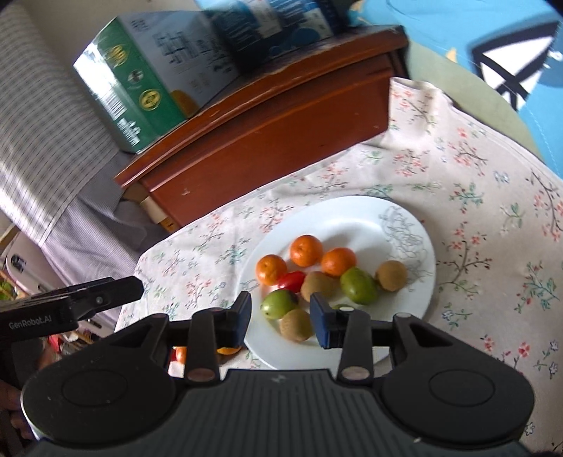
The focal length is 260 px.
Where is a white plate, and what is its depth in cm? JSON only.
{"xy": [380, 230], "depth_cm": 25.6}
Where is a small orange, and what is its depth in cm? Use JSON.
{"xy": [305, 249], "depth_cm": 26.1}
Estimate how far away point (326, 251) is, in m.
0.279
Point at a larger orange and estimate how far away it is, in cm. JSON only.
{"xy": [337, 261], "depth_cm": 22.9}
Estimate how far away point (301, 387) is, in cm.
5.2
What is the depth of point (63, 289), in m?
0.190
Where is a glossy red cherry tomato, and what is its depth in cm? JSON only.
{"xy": [292, 281], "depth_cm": 24.8}
